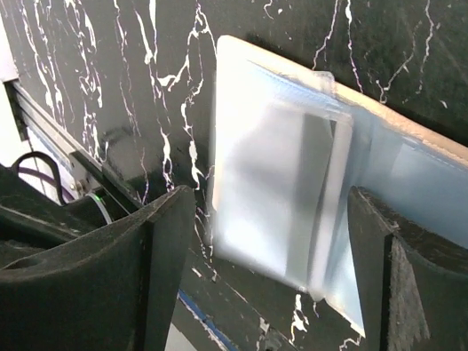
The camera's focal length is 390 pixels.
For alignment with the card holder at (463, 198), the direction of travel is right.
